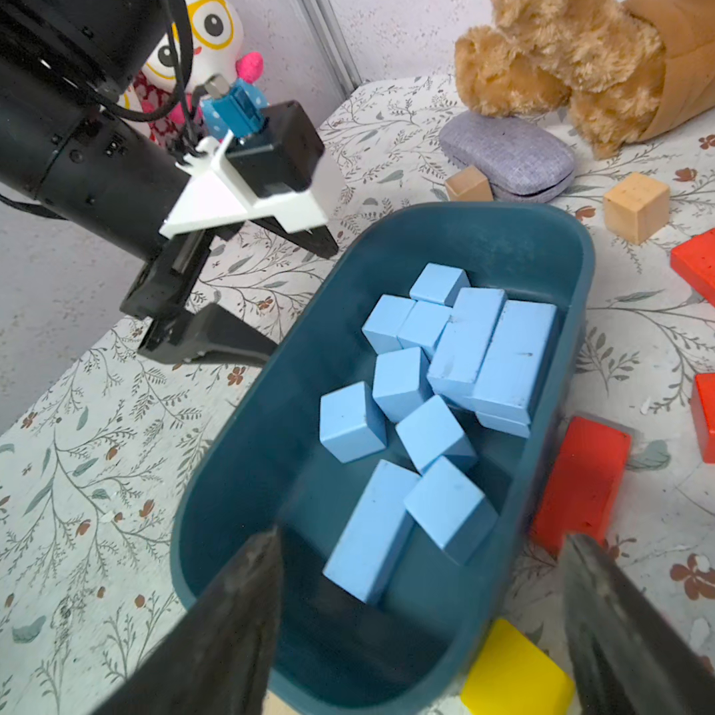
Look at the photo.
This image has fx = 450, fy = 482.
Considering true physical size, which is larger: the grey pouch or the light blue brick near (370, 544)?

The grey pouch.

in terms of distance from the camera, is the dark teal tray near (362, 658) farther or closer than the grey pouch?

Closer.

Moving the light blue brick near (370, 544) horizontally to reach the grey pouch: right or left?

Right.

In the picture, would the grey pouch be moved right or left to get to the dark teal tray near (362, 658)?

Left.

Which vertical direction in the image is the dark teal tray near (362, 658) from the grey pouch? Answer up or down.

Down.

Does the tan brick near (637, 202) appear to the left or to the right of the dark teal tray near (362, 658) in the frame?

Right.

With respect to the camera, is the light blue brick near (370, 544) moved farther or closer when it's brought to the grey pouch?

Farther.

